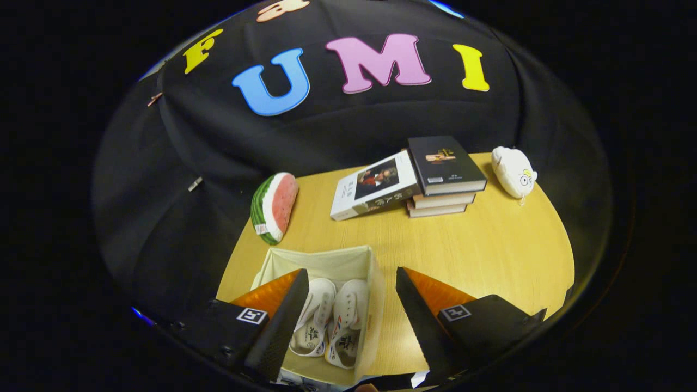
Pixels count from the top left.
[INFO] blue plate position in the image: not in this picture
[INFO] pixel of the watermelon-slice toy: [274, 207]
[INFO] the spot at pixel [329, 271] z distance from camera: 32.3 centimetres
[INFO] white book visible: yes
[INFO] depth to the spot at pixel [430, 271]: 34.8 centimetres
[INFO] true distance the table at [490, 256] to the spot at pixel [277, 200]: 62.4 centimetres
